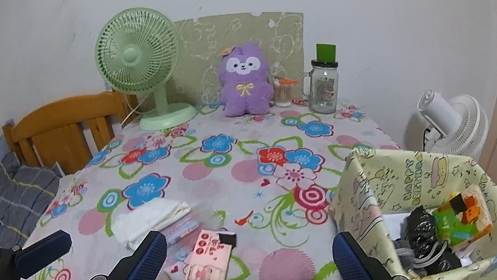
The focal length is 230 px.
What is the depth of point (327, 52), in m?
0.481
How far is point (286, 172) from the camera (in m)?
0.354
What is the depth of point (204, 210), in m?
0.266
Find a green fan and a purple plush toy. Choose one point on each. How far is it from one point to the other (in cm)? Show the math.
Green fan: pixel (137, 47), depth ≈ 39.1 cm
Purple plush toy: pixel (247, 92), depth ≈ 54.6 cm
Gap in the image plane ≈ 24.7 cm
Depth gap = 54.6 - 39.1 = 15.5 cm
Straight-line distance = √(gap in the image plane² + depth gap²) = √(24.7² + 15.5²) = 29.2 cm
